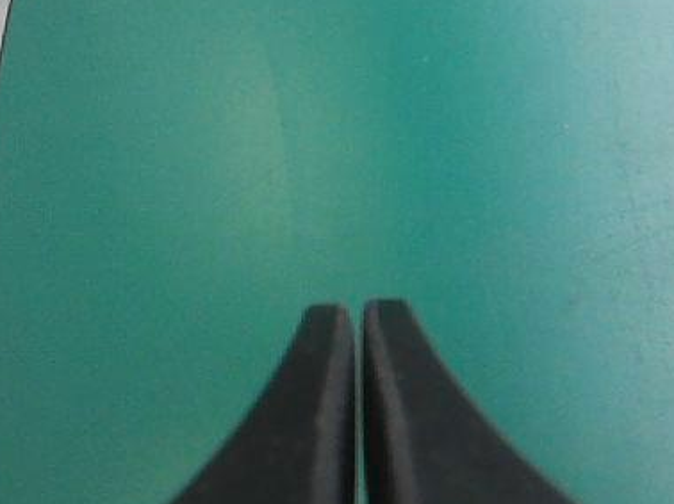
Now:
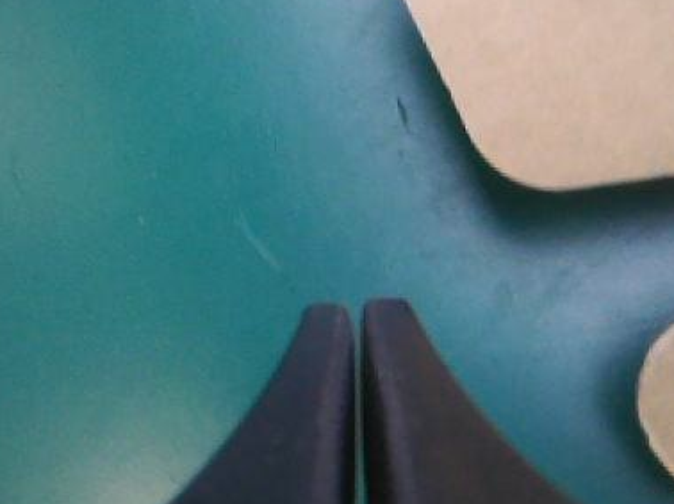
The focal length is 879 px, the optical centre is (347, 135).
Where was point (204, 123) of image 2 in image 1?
out of view
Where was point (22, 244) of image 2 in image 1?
out of view
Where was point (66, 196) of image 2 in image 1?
out of view
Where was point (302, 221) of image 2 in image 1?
out of view
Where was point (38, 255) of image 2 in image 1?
out of view
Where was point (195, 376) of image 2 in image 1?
out of view
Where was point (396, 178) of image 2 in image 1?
out of view
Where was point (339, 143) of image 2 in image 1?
out of view
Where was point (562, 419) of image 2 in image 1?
out of view
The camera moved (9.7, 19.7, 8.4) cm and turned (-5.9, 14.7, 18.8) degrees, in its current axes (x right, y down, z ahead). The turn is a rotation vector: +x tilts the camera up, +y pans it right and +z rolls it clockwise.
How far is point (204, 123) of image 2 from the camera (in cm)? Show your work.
In image 1: out of view, so can't triangulate
Depth by eye ≈ 24.6 cm
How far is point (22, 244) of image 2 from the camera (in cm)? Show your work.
In image 1: out of view, so can't triangulate
Depth by eye ≈ 24.6 cm
